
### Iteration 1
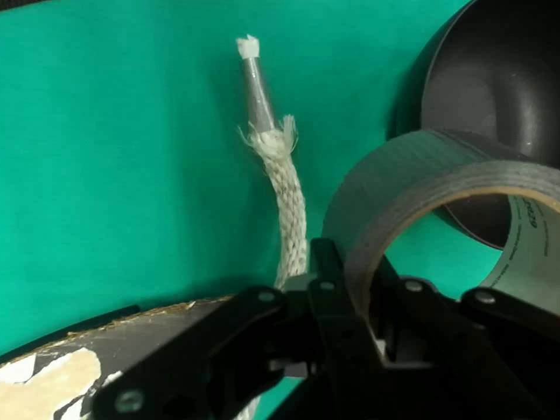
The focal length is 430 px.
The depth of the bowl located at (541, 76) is 33.7 cm.
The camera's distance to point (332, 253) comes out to 15.3 cm.
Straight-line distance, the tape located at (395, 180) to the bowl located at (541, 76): 27.6 cm.
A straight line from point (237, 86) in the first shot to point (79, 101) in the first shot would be 10.4 cm long.

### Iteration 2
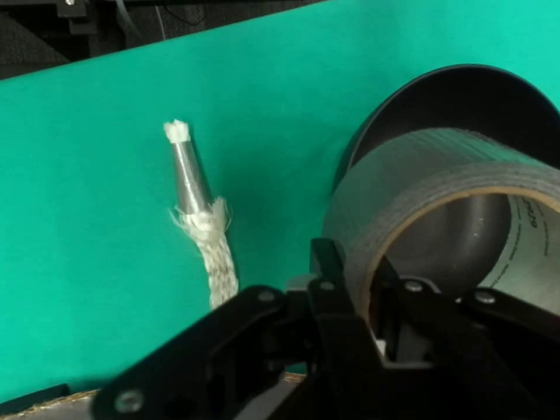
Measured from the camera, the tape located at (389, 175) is 14.3 cm away.

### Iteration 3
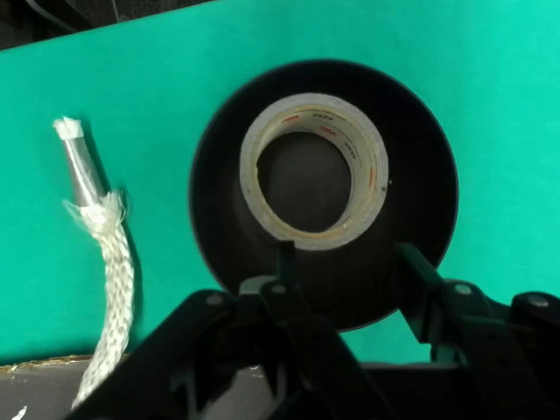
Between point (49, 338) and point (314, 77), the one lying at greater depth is point (49, 338).
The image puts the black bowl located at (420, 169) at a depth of 31.9 cm.
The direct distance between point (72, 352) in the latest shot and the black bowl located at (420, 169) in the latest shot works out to 29.8 cm.
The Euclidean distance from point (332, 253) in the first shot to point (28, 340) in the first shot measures 24.3 cm.
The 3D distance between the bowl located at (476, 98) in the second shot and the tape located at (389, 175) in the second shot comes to 19.6 cm.
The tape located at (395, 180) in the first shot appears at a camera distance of 13.7 cm.
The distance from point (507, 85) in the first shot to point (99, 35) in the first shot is 30.5 cm.
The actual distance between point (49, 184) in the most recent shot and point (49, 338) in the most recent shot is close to 11.8 cm.
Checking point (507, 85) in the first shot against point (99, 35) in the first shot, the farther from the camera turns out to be point (507, 85) in the first shot.
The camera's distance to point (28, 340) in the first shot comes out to 28.6 cm.
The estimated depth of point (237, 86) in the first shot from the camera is 29.8 cm.
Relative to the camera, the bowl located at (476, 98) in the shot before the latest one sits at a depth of 29.9 cm.
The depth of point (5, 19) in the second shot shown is 108.7 cm.
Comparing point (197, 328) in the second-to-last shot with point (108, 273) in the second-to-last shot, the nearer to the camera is point (197, 328) in the second-to-last shot.
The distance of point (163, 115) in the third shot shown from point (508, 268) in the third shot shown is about 31.3 cm.
